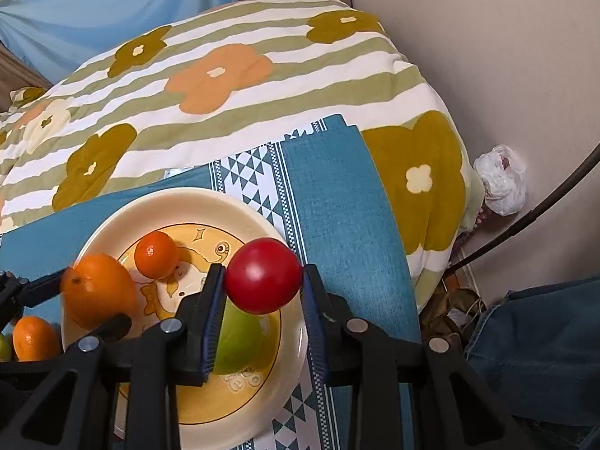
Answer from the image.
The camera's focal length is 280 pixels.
> Between the red tomato at (264, 276) and the orange at (98, 288), which has the larger pixel column number, counting from the image's left edge: the red tomato at (264, 276) or the orange at (98, 288)?
the red tomato
> From the camera's view, the space between the orange at (98, 288) and the green apple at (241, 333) lies on which side of the orange at (98, 288), right or left?
right
